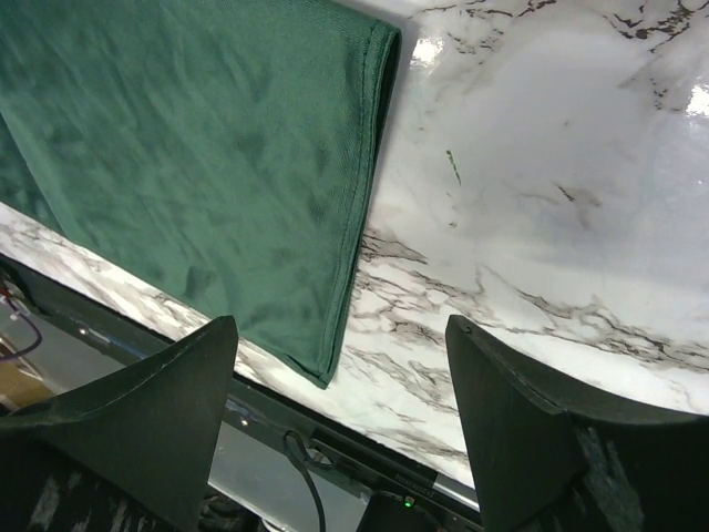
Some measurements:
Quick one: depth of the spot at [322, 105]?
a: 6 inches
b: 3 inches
a
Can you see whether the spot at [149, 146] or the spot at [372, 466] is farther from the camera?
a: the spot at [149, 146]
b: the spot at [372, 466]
b
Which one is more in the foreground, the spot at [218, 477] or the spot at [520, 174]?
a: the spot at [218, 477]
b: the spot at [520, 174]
b
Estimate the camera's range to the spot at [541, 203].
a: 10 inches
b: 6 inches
b
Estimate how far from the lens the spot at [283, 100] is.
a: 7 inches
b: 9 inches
a
